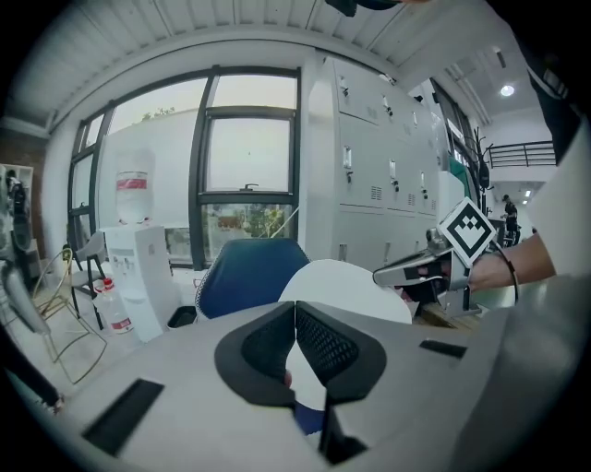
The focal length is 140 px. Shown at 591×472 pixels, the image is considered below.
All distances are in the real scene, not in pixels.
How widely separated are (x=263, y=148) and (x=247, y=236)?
2.835 feet

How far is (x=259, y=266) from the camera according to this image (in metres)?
0.497

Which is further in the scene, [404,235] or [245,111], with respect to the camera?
[245,111]

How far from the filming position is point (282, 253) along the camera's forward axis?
21.15 inches

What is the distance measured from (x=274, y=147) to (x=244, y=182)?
45.2 cm

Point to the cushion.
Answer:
[355,286]

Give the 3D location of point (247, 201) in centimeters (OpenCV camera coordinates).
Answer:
(-43.0, -29.8, 122.3)

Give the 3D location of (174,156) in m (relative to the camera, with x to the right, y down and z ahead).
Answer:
(-1.193, -0.770, 1.014)

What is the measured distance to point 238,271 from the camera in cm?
46.9

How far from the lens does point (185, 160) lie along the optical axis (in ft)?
3.447

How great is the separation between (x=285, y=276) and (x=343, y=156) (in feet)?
1.891

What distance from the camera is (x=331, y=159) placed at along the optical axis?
0.590 metres

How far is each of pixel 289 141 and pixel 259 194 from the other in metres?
0.602

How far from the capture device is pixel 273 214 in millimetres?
1355

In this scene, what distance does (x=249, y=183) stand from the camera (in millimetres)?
1220

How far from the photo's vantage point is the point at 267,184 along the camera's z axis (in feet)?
4.106

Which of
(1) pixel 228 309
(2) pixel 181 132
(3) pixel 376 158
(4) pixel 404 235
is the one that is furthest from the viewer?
(2) pixel 181 132

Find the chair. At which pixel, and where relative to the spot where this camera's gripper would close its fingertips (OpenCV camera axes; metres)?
[245, 272], offset (-0.186, 0.085, 0.365)

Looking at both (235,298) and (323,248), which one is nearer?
(235,298)
